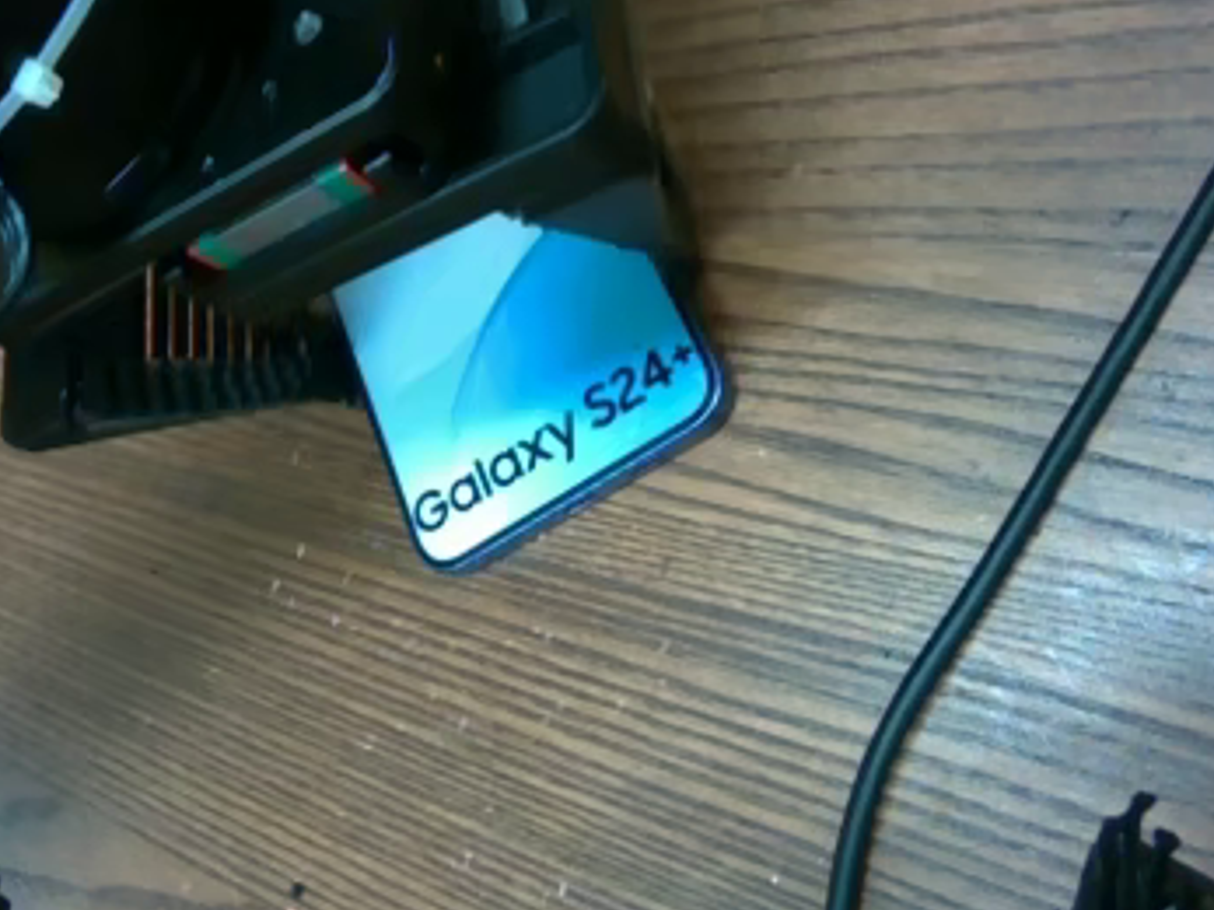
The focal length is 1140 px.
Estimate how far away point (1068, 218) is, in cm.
19.5
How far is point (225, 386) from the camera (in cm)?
23.0
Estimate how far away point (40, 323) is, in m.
0.17
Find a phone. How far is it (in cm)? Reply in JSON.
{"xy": [540, 369], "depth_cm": 23.2}
